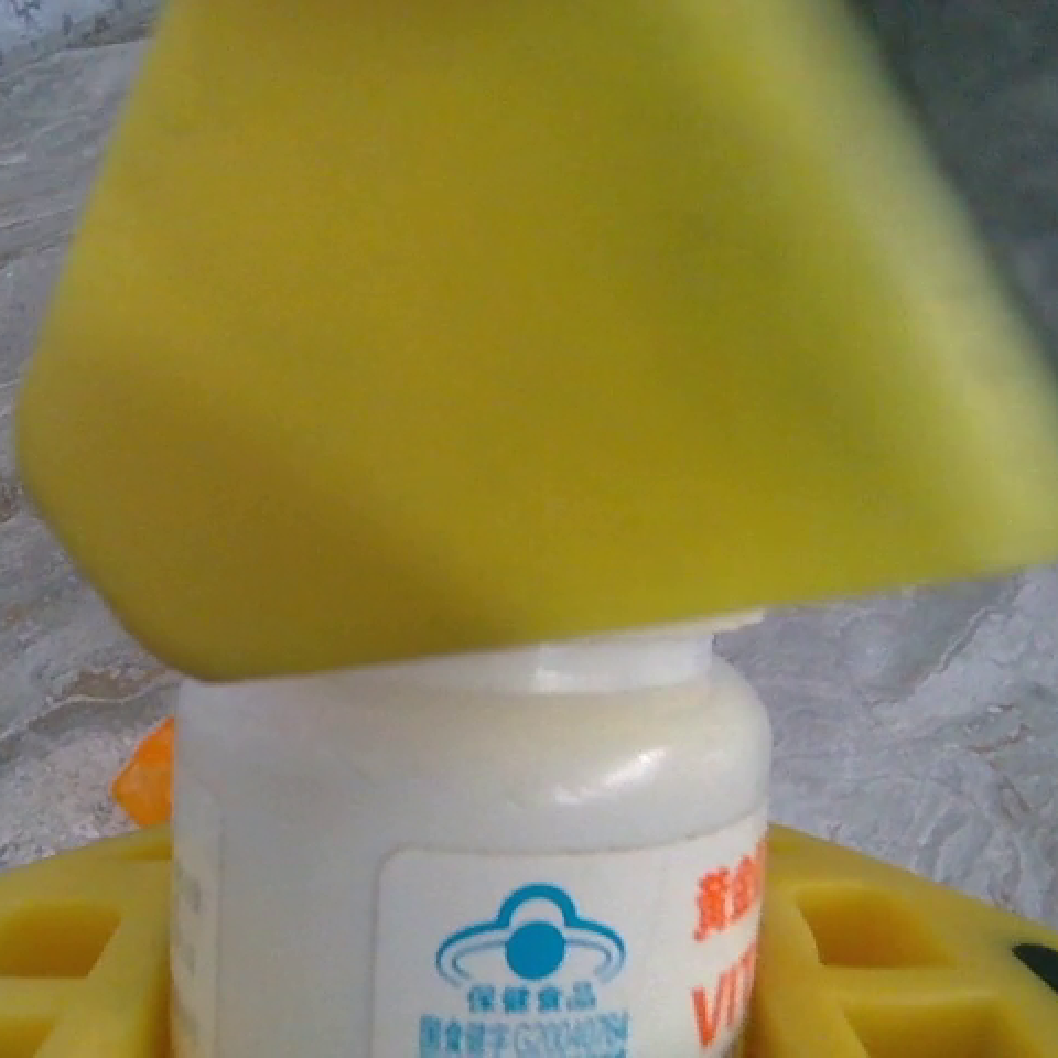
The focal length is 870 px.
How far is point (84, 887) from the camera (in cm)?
7.0
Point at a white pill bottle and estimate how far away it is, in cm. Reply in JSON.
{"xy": [466, 772], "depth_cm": 5.0}
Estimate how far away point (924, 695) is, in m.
0.368
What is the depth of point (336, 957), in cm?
5.2
